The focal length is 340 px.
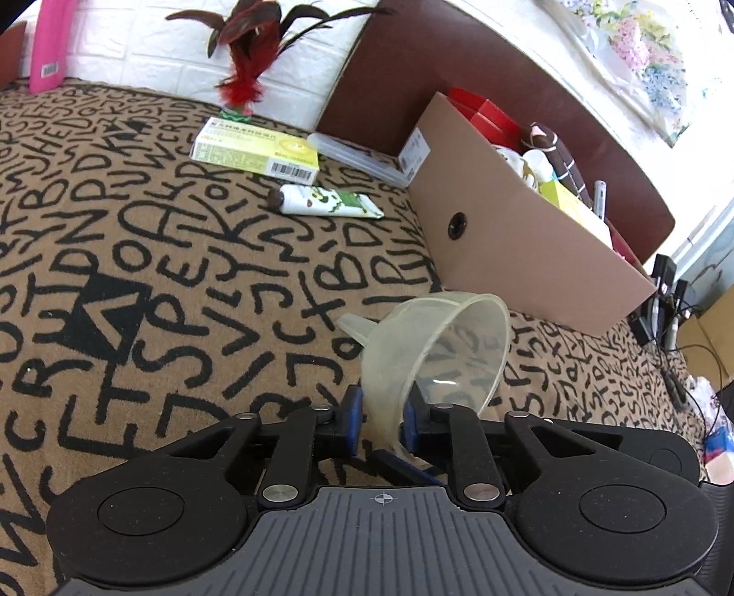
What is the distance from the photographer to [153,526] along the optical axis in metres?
0.04

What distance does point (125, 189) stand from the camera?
0.639 ft

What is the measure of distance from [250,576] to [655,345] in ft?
2.78

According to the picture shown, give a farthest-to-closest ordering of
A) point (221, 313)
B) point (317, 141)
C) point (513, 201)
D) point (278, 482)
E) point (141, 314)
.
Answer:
point (317, 141) > point (513, 201) > point (221, 313) > point (141, 314) > point (278, 482)

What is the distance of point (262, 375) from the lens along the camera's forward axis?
0.570 feet

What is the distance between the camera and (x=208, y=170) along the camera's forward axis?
0.26 m

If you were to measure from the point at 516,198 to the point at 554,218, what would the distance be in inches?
1.62

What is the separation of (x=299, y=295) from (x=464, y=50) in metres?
0.41

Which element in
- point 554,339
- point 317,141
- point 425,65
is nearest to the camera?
point 317,141

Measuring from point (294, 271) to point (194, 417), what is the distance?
12.5cm

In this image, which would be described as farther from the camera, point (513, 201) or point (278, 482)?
point (513, 201)

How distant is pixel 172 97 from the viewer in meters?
0.32

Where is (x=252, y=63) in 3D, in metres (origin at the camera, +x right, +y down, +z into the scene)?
(-0.141, -0.271, 0.284)

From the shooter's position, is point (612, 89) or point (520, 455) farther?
point (612, 89)

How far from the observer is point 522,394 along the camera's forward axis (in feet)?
0.85

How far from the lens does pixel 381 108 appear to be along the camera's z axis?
1.391ft

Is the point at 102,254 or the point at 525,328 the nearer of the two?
the point at 102,254

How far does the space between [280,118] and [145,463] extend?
0.48 m

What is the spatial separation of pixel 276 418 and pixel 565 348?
32.1 cm

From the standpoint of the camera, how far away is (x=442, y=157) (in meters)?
0.34

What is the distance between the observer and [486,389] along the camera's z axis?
16.6 cm

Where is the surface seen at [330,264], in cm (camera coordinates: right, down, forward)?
(-3.8, -3.6, 25.6)

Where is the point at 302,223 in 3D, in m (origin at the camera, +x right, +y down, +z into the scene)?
(-0.064, -0.072, 0.270)
